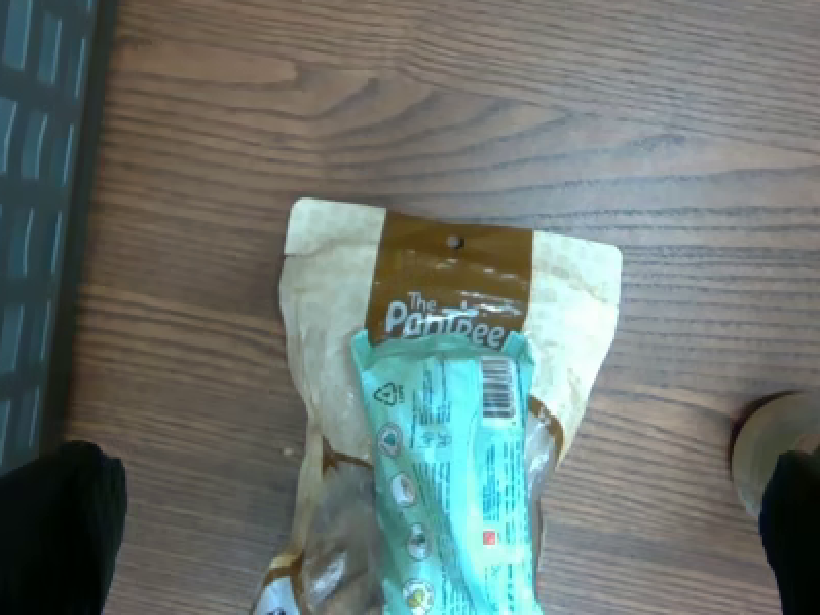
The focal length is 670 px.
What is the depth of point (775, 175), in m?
0.313
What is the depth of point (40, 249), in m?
0.255
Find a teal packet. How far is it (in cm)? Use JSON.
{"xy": [444, 387], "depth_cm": 26.5}
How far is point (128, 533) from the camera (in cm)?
31.6
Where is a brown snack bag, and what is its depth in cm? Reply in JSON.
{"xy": [399, 276], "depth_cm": 29.2}
